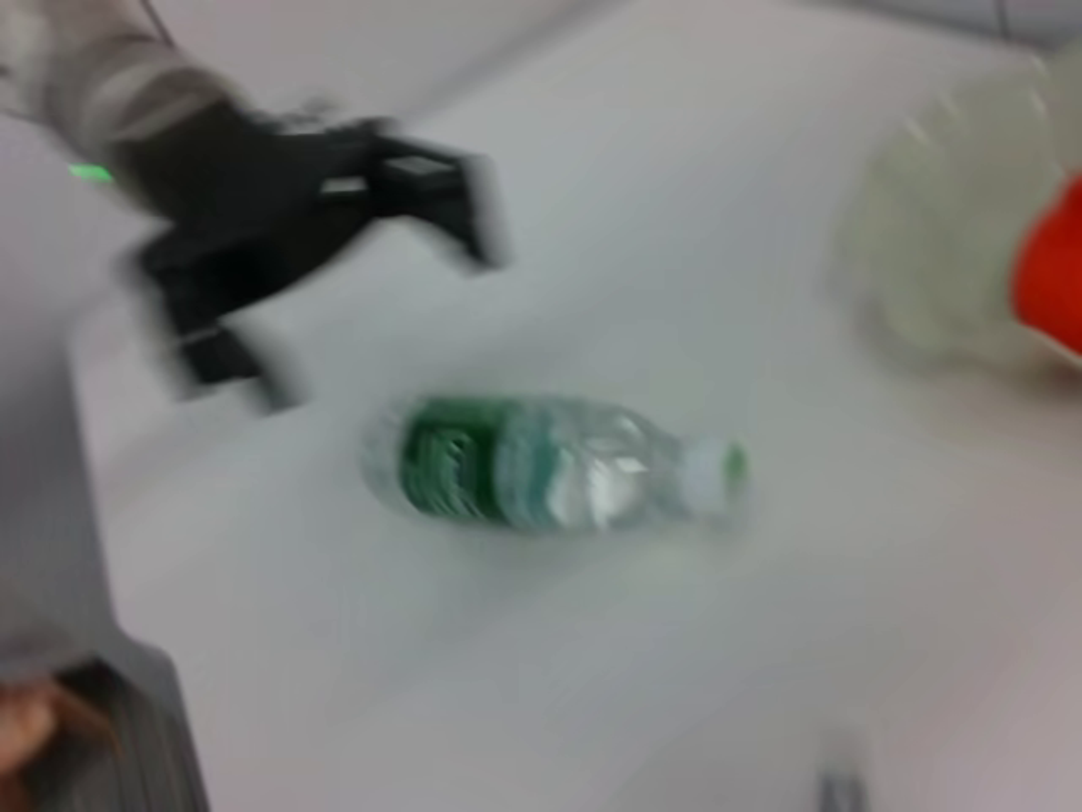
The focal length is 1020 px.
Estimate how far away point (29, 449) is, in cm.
88.1
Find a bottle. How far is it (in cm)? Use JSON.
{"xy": [541, 467], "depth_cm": 42.8}
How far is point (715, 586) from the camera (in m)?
0.410
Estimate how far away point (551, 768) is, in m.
0.380
